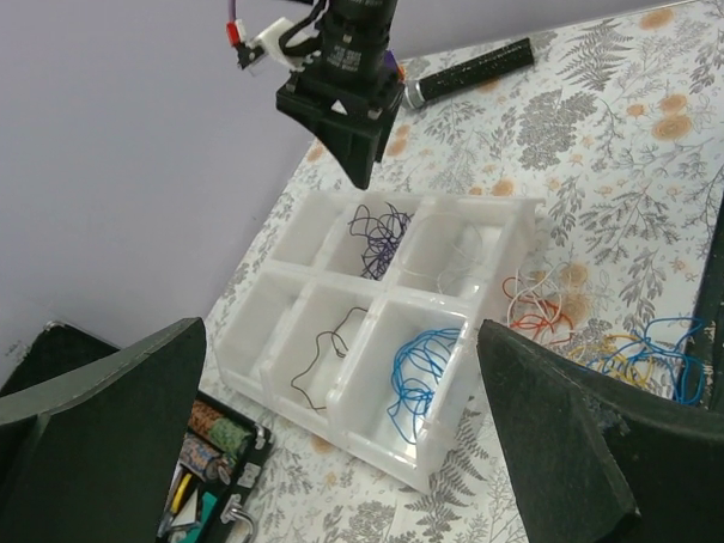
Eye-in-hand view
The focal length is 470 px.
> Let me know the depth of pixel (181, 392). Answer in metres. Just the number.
0.127
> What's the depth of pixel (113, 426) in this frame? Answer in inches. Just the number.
3.5
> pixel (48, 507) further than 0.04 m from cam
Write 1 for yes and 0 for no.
1
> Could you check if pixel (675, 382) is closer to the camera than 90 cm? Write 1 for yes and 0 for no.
1
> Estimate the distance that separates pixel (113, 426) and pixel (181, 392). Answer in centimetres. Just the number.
3.8
